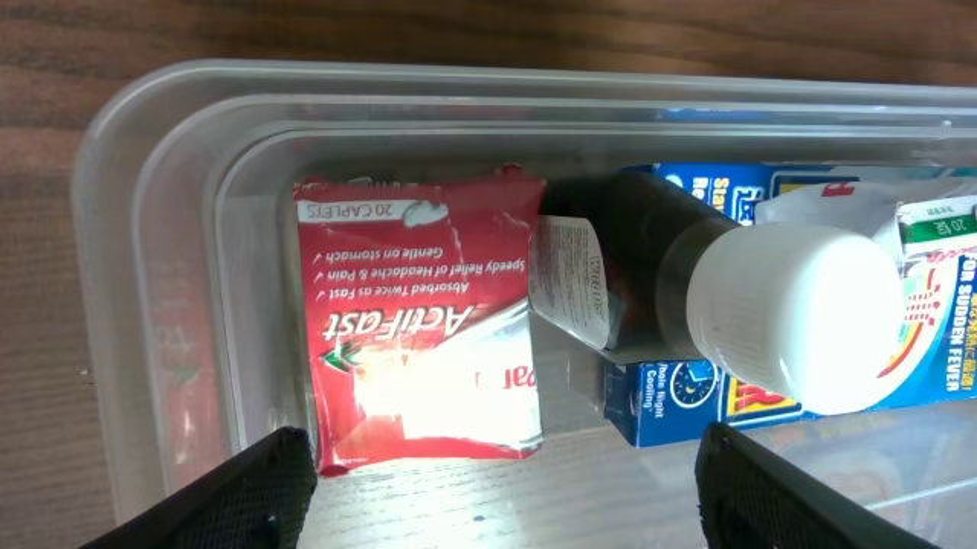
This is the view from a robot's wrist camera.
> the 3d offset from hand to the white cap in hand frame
Right 50 millimeters, up 36 millimeters, back 0 millimeters.
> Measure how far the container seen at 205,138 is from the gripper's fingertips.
Roughly 128 millimeters.
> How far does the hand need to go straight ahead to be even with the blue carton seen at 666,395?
Roughly 71 millimeters.
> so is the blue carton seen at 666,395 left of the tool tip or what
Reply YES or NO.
NO.
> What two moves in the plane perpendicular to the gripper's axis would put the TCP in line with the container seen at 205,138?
Left 87 millimeters, up 44 millimeters.
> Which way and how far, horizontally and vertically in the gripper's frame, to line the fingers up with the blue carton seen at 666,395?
Right 64 millimeters, down 46 millimeters.
